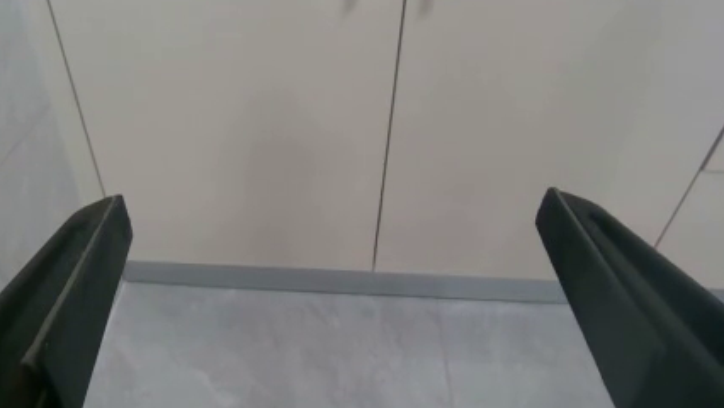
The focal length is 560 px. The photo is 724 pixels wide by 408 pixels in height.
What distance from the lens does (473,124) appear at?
2.479 feet

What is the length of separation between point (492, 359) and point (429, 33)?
56.4 centimetres

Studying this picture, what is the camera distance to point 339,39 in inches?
26.32

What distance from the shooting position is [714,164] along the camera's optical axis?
815mm

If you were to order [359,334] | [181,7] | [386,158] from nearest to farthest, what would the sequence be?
[181,7]
[386,158]
[359,334]

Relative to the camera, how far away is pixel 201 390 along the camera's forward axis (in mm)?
856

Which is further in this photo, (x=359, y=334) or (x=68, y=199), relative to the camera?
(x=359, y=334)

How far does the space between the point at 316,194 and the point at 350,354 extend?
299 millimetres

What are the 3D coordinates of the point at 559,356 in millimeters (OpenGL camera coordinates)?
(335, -262, -974)

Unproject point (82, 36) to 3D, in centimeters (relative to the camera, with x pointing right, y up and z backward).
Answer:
(-33.9, 20.3, -64.2)

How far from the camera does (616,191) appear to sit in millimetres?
838

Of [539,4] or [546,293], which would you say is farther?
[546,293]

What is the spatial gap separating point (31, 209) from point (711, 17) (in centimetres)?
83.0

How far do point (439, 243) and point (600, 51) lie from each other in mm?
353

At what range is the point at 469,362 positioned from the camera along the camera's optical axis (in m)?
0.947

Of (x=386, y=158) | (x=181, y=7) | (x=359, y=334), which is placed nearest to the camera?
(x=181, y=7)

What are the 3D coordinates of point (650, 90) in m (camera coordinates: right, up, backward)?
(0.352, 0.138, -0.734)

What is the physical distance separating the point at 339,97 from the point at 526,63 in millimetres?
229

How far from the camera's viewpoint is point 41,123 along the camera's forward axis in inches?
26.23

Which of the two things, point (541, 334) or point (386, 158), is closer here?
point (386, 158)

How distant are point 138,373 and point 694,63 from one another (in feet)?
2.943

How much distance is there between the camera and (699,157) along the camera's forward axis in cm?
80.7

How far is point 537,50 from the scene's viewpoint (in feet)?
2.270
